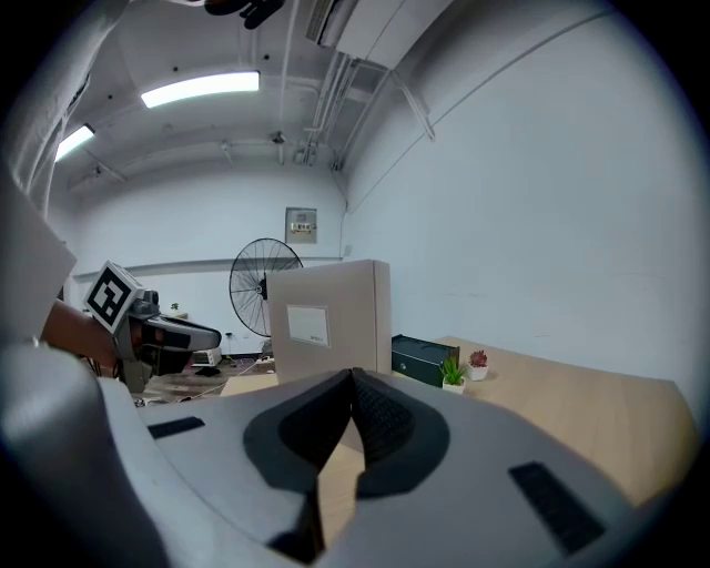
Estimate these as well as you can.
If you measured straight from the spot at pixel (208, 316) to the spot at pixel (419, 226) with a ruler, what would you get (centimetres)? Somewhere around 268.9 centimetres.
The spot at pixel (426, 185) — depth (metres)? Looks like 0.988 metres.
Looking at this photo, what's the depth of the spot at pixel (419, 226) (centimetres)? 109.3 centimetres or so.
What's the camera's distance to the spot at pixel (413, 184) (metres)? 1.108 metres, roughly.
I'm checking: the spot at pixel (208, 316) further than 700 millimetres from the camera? Yep
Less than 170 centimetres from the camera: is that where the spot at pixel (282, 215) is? Nope
